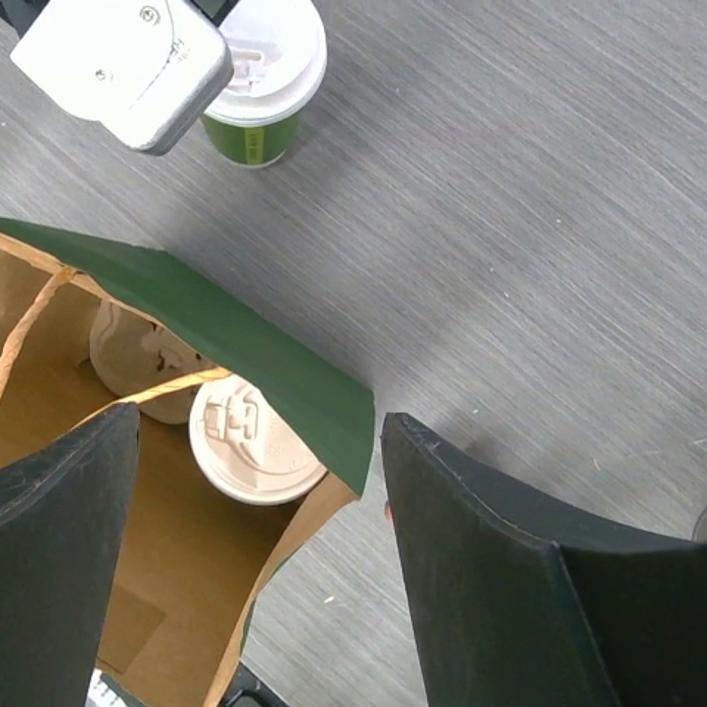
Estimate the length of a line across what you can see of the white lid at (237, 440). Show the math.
Physical size: about 8.1 cm
Opposite edges: (198, 394), (289, 499)
Size in the image = sqrt((289 - 198)^2 + (499 - 394)^2) = 139 px
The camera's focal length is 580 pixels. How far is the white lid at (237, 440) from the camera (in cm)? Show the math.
Distance = focal length * physical size / size in the image = 580 * 8.1 / 139 = 33.8 cm
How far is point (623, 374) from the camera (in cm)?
42.0
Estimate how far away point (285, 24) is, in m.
0.316
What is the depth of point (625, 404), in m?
0.421
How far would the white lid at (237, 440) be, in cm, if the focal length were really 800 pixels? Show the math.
Distance = focal length * physical size / size in the image = 800 * 8.1 / 139 = 46.6 cm
